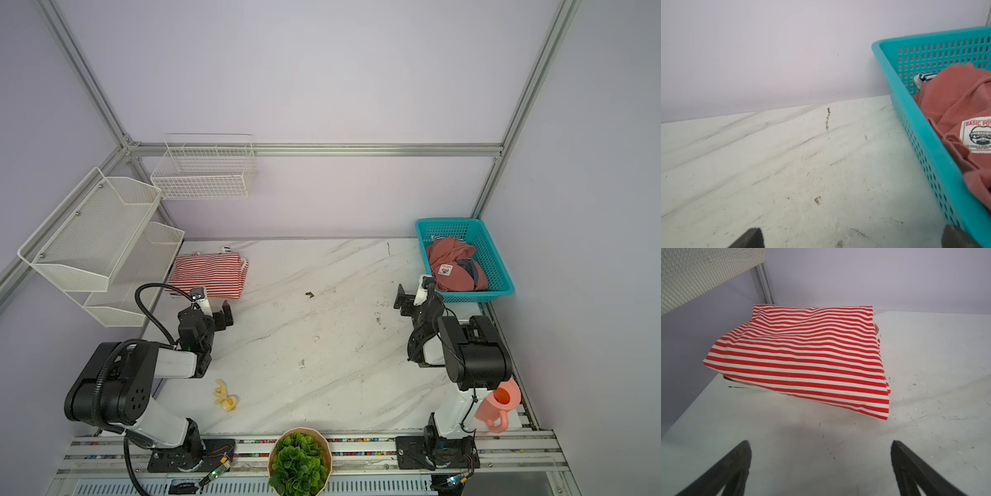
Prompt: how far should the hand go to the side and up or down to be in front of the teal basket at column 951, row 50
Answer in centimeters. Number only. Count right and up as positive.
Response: [+18.4, +4.7]

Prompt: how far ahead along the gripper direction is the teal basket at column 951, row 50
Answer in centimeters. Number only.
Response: 30.2

